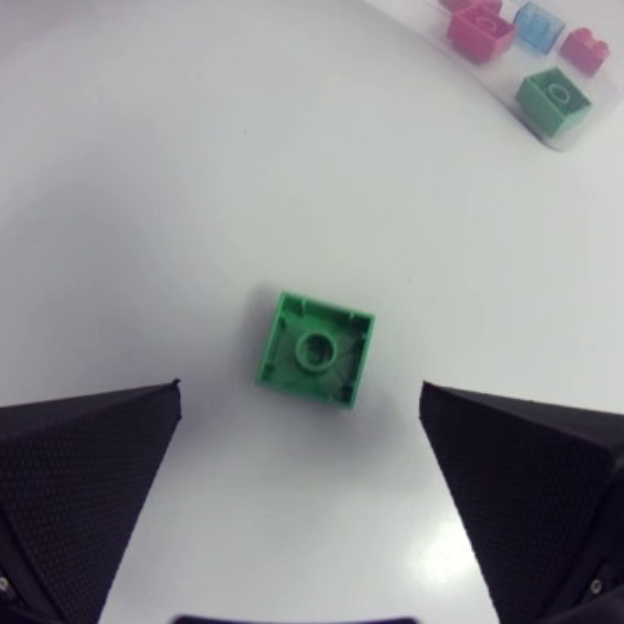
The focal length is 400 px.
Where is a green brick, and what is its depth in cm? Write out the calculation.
Location: (318, 338)
Endpoints: (303, 396), (327, 304)
Span in the image = √((327 − 303)² + (396 − 304)²) = 95 px
Real span ≈ 3.2 cm
Distance from the camera = focal length × real span / span in the image = 400 × 3.2 / 95 = 13.5 cm
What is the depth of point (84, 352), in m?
0.144
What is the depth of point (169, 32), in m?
0.203
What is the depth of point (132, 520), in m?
0.073
